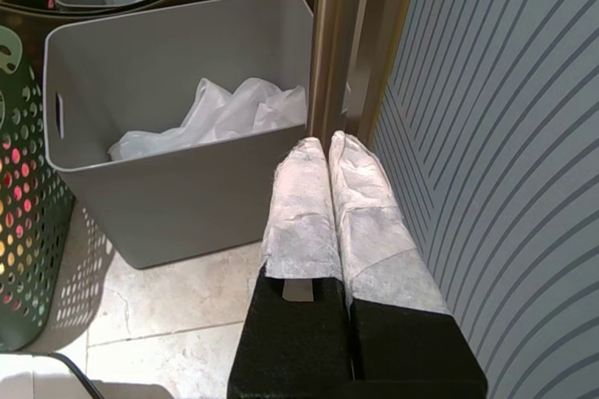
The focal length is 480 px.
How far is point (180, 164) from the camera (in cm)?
55.5
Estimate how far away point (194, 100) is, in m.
0.80
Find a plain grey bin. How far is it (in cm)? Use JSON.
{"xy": [175, 203], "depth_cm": 62.0}
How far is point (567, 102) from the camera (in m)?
0.19
